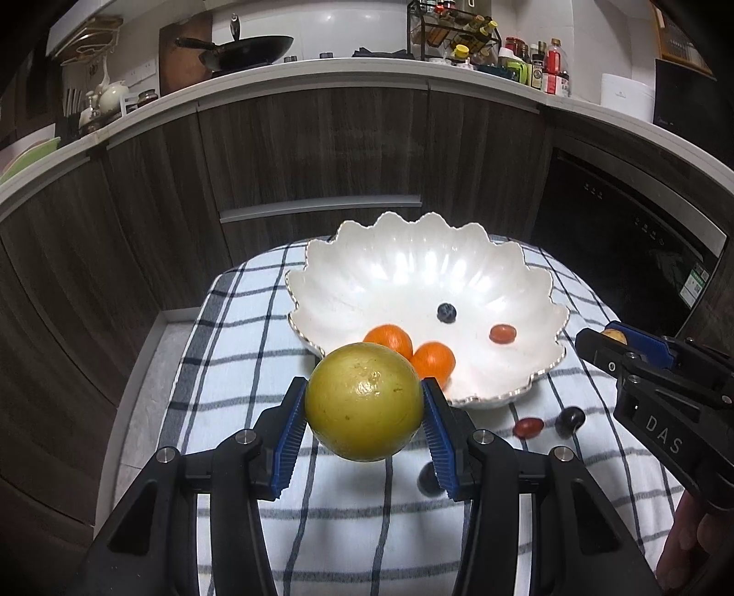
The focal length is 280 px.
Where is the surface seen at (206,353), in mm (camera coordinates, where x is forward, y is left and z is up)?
(270, 169, -45)

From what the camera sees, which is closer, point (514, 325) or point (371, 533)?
point (371, 533)

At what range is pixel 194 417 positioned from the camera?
8.44 inches

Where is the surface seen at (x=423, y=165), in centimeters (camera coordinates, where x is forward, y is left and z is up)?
(67.6, -16.2, 39.5)

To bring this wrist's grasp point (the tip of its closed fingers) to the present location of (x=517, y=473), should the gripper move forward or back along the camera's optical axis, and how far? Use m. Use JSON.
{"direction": "back", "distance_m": 0.076}

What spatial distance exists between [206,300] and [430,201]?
657mm

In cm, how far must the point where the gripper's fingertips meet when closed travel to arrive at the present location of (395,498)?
11.6

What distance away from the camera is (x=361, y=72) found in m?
0.484

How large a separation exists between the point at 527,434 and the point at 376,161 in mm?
689

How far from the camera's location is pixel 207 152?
22.47 inches

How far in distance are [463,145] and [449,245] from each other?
19.04 inches

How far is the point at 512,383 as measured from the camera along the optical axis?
210 millimetres

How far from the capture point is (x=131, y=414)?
2.155 feet

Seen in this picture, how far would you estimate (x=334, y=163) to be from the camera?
656 mm

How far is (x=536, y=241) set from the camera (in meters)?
0.786

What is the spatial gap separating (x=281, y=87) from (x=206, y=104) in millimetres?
197

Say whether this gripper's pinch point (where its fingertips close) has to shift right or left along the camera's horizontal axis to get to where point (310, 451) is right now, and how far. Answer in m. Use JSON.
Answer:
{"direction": "left", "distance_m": 0.042}

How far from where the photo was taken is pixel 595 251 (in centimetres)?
53.2

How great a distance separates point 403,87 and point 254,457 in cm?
75.4

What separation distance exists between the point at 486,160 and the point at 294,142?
52.9 centimetres

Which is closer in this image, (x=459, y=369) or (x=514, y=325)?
(x=459, y=369)

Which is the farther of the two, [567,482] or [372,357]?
[372,357]

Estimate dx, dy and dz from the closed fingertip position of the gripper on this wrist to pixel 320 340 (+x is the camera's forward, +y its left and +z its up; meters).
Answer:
(0.113, 0.037, 0.010)

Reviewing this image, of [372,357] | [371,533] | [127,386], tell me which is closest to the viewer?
[372,357]

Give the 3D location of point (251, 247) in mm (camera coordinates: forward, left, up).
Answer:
(788, 334, 192)

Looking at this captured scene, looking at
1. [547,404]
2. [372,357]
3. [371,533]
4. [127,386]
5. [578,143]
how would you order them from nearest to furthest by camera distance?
[372,357] < [371,533] < [547,404] < [578,143] < [127,386]

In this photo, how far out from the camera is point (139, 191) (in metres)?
0.587
